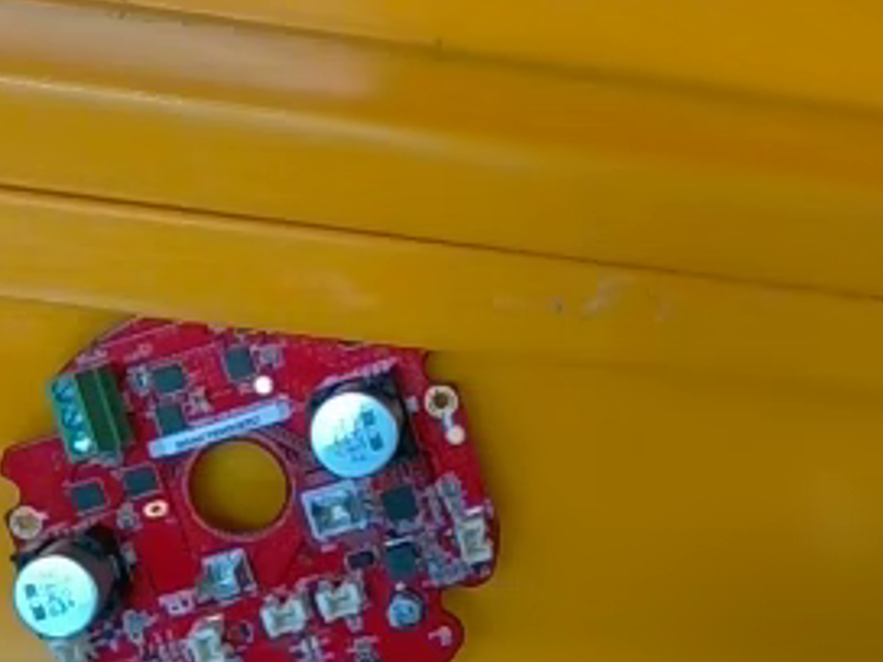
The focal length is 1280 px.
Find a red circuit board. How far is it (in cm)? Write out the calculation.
Location: (303, 624)
Opposite edges: (12, 518), (491, 558)
Size in the image = sqrt((491 - 12)^2 + (558 - 518)^2) = 481 px
True size ≈ 9.5 cm
Distance = focal length * true size / size in the image = 1280 * 9.5 / 481 = 25.3 cm
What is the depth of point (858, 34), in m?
0.226
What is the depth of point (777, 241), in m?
0.175
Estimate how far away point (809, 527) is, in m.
0.260
